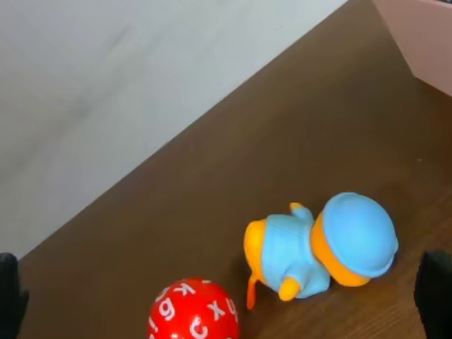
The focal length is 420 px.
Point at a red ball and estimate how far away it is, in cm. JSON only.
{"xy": [192, 316], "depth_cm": 26.5}
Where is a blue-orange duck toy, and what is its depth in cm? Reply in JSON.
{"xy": [303, 249], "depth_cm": 27.7}
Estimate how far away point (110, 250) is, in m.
0.521
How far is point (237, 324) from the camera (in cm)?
28.5
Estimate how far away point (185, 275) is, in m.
0.392
